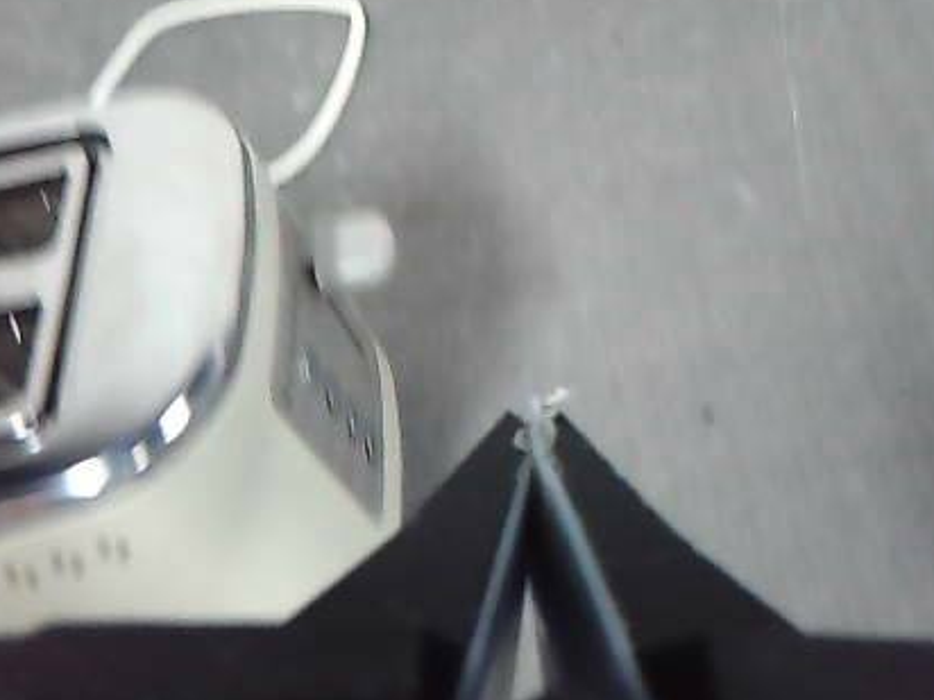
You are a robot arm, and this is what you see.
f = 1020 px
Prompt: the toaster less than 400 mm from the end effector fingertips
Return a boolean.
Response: True

